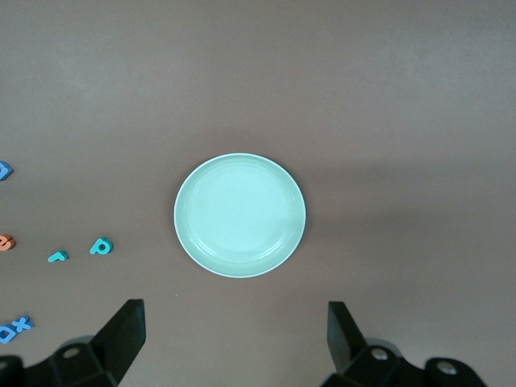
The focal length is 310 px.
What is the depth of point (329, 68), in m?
0.450
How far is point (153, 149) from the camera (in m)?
0.468
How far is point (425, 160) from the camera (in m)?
0.491
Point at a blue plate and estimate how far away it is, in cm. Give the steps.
Pixel: (240, 213)
Edges: (174, 215), (305, 215)
Apparent size = 305 - 174 = 131 px
Real size ~ 20.0 cm
Depth = focal length * real size / apparent size = 310 * 20.0 / 131 = 47.3 cm
